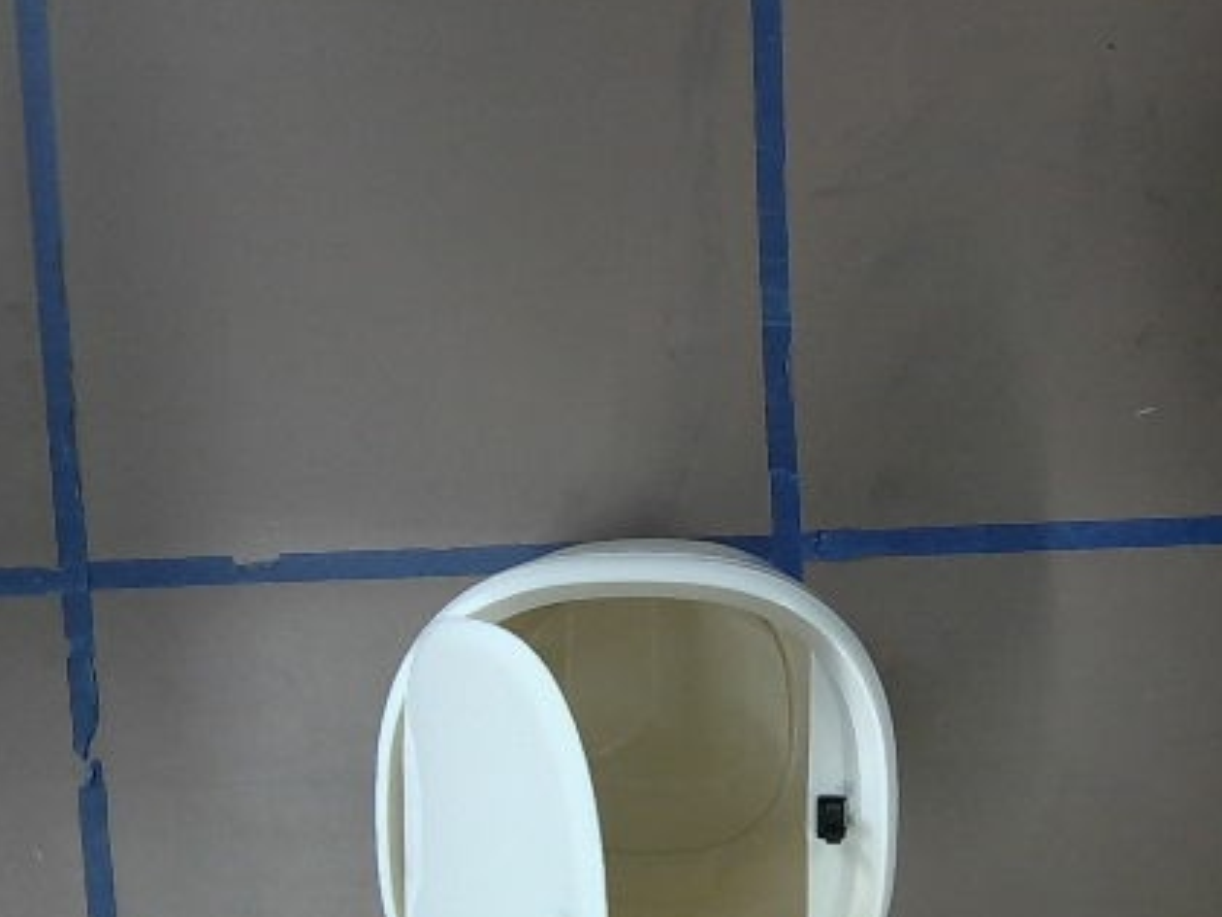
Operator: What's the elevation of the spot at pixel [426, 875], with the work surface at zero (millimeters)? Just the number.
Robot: 136
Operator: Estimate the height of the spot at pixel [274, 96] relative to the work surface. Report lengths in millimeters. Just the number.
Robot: 0
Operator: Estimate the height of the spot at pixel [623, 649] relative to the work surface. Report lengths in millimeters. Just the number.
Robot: 19
